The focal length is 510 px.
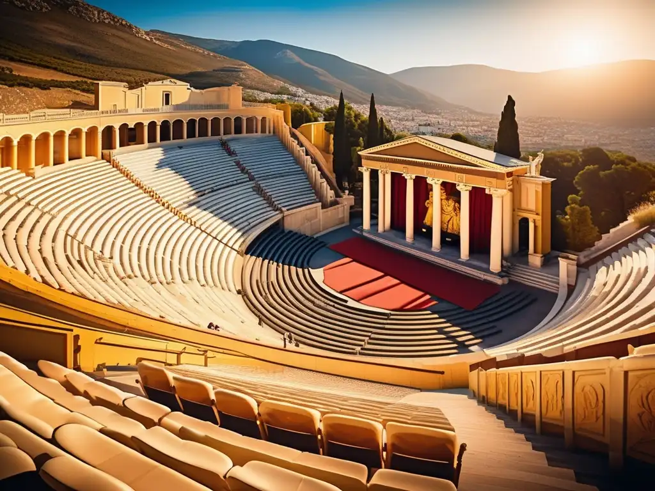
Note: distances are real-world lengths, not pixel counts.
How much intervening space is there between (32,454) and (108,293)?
38.4ft

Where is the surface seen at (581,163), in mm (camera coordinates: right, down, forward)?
(19257, -6241, 38438)

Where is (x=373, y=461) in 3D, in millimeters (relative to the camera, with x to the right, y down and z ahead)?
(411, 1914, 4488)

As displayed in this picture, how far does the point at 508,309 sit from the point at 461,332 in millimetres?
3270

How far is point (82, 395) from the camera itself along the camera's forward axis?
5.27m

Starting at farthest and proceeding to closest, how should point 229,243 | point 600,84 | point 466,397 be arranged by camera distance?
point 600,84, point 229,243, point 466,397

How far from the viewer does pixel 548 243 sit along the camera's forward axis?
956 inches

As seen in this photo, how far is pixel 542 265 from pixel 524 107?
50.4m

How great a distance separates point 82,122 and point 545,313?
25.0m

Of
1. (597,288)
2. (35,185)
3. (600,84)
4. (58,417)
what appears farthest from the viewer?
(600,84)

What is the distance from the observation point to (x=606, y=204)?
34.9 meters

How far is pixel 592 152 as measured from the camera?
127ft

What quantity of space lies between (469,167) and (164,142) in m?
20.5

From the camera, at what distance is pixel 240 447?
393 cm

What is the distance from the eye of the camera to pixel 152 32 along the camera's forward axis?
6525 centimetres

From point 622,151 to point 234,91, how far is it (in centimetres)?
3160

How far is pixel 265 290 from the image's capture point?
22.5 m

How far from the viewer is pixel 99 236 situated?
19875 millimetres

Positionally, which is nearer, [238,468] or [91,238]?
[238,468]

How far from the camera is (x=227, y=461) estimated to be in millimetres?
3506

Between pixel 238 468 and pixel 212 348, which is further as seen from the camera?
pixel 212 348

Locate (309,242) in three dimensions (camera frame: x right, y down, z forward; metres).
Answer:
(-1.09, -0.17, 30.30)

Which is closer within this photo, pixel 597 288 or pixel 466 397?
pixel 466 397
